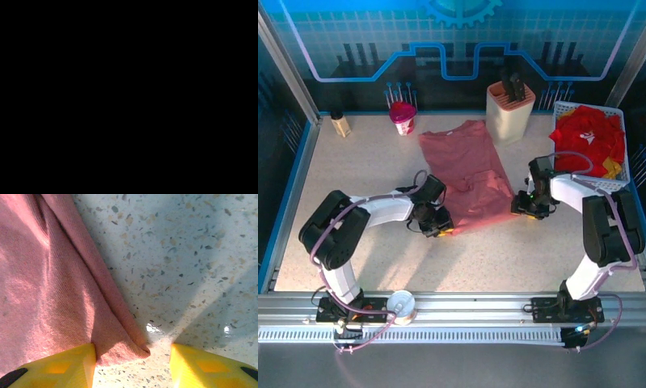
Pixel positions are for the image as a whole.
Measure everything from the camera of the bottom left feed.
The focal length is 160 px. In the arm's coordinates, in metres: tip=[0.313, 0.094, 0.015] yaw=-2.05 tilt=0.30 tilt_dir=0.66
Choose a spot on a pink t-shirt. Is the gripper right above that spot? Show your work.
Pink t-shirt: at (121, 347)
Where the gripper would land: (131, 351)
Error right in the picture ≈ -0.006 m
Error up in the picture ≈ 0.003 m
Picture right, in the arm's axes = (cos(yaw), sin(yaw)) = (cos(-2.05), sin(-2.05)) = (-0.461, -0.887)
Picture up, in the arm's axes = (-sin(yaw), cos(yaw)) = (0.887, -0.461)
Move = error right × picture right + error up × picture up = -0.006 × (-0.461, -0.887) + 0.003 × (0.887, -0.461) = (0.005, 0.004) m
Target = tip + move = (0.313, 0.094) + (0.005, 0.004) = (0.318, 0.098) m
Distance to move = √(0.005² + 0.004²) = 0.006 m
Lined up (within 0.02 m)? 0.006 < 0.02, so yes
